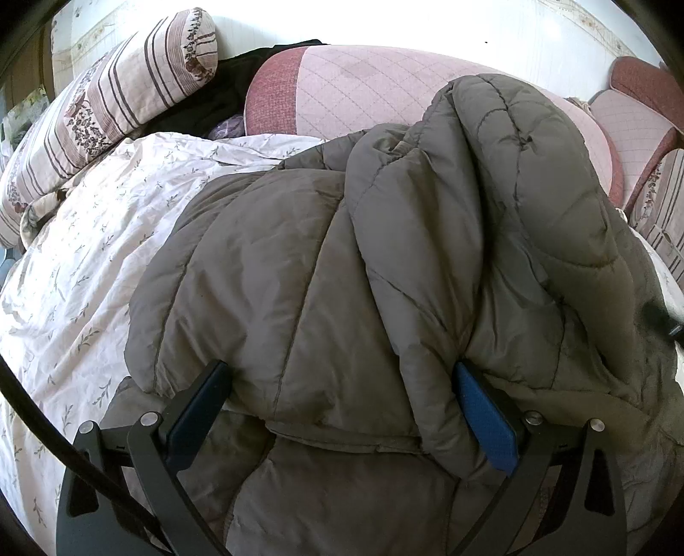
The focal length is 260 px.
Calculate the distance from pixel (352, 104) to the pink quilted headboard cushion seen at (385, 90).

0.06 metres.

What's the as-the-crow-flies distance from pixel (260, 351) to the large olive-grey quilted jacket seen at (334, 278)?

0.04 metres.

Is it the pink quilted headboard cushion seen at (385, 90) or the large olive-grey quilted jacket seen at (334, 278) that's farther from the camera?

The pink quilted headboard cushion.

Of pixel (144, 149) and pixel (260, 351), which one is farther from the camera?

Pixel (144, 149).

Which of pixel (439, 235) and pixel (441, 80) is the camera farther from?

Pixel (441, 80).

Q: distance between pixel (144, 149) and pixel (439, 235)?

0.54 metres.

